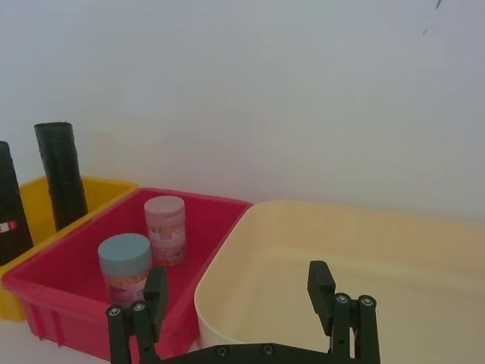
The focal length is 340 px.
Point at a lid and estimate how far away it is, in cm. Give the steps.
Position in the image: (124, 253)
Edge pixels: (99, 258), (150, 251)
Apparent size = √((150 − 99)² + (258 − 251)²) = 51 px
True size ≈ 4.6 cm
Depth = focal length × true size ÷ apparent size = 340 × 4.6 ÷ 51 = 30.7 cm
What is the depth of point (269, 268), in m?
0.428
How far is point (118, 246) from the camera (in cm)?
32.1
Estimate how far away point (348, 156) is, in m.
0.444
